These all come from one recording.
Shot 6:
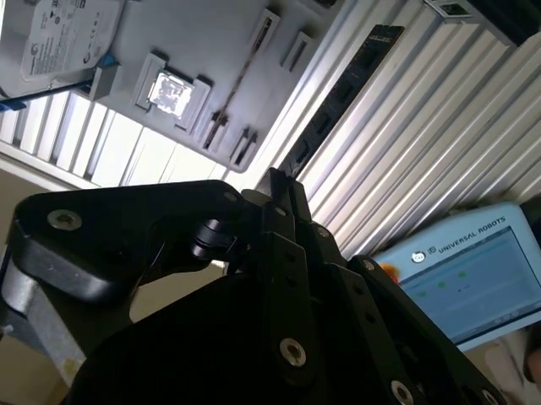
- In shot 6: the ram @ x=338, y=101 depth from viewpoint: 6 inches.
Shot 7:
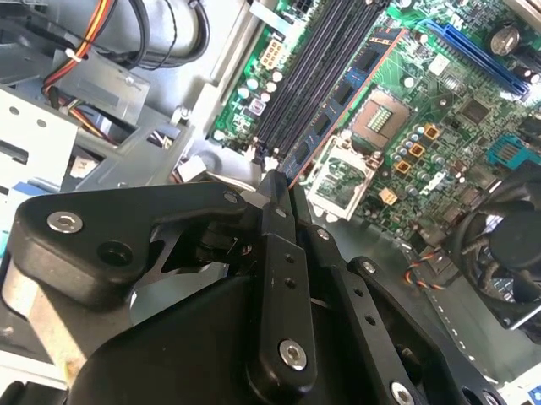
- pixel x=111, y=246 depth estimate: 3 inches.
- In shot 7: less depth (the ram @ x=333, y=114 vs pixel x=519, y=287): The ram @ x=333, y=114.
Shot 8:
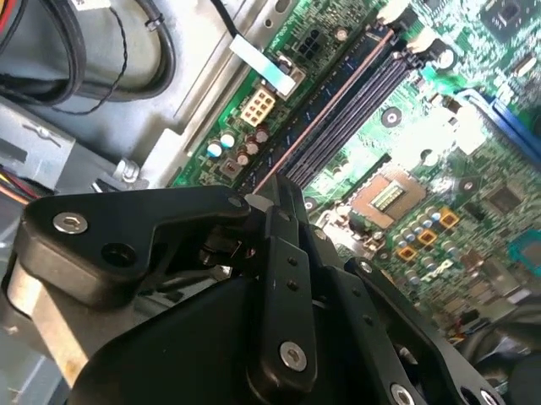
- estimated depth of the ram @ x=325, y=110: 6 inches.
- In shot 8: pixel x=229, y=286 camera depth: 3 inches.
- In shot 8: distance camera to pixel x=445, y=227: 9 inches.
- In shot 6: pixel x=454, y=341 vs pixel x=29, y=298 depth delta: 16 inches.
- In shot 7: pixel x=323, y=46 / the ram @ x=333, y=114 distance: 5 inches.
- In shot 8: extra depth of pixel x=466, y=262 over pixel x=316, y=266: 6 inches.
